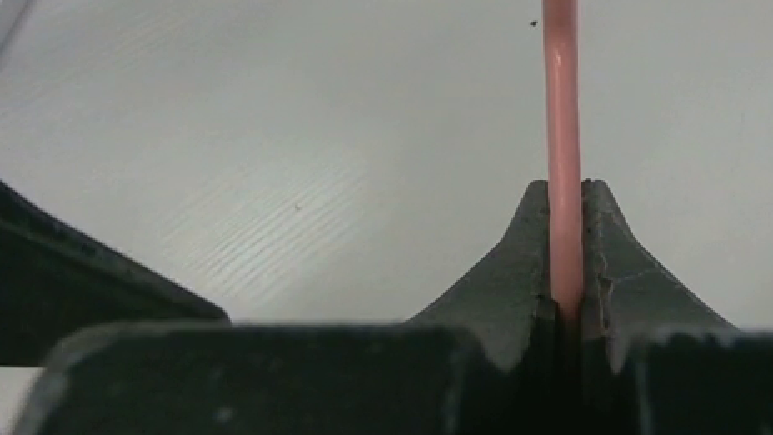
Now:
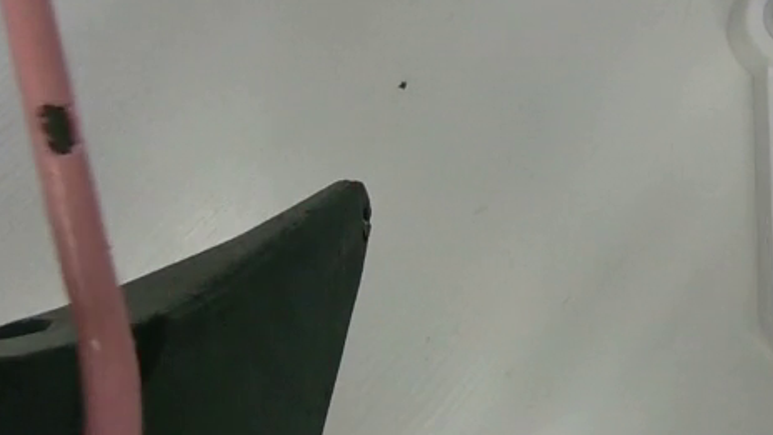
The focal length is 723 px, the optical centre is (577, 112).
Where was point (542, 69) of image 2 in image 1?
[647, 35]
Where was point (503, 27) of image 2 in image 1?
out of view
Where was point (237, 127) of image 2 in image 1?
[399, 30]
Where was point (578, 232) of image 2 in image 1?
[655, 171]
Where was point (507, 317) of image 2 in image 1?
hidden
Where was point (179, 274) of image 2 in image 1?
on the gripper
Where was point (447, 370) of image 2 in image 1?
hidden
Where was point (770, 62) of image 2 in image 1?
out of view
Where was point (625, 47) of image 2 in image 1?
[717, 31]
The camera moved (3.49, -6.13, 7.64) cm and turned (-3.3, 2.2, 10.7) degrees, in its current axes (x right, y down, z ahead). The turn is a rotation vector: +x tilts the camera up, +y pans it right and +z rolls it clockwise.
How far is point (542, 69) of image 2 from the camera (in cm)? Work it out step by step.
Match in image 1: (647, 35)
Lens distortion: small
With the camera's turn undone = (647, 35) rotated by (3.3, -2.2, -10.7) degrees = (600, -16)
Shift in y = -16 - 69 = -85 px
Pixels from centre = -16 - 112 = -128 px
Depth = (focal length * move down - pixels from centre * move ahead) / shift = (723 * (-6.13) - (-128) * 7.64) / (-85) = (-4431.99 - (-977.92)) / (-85) = -3454.07 / (-85) = 40.6 cm
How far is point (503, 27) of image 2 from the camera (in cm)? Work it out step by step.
Match in image 1: out of view, so can't triangulate
Depth: about 40.4 cm
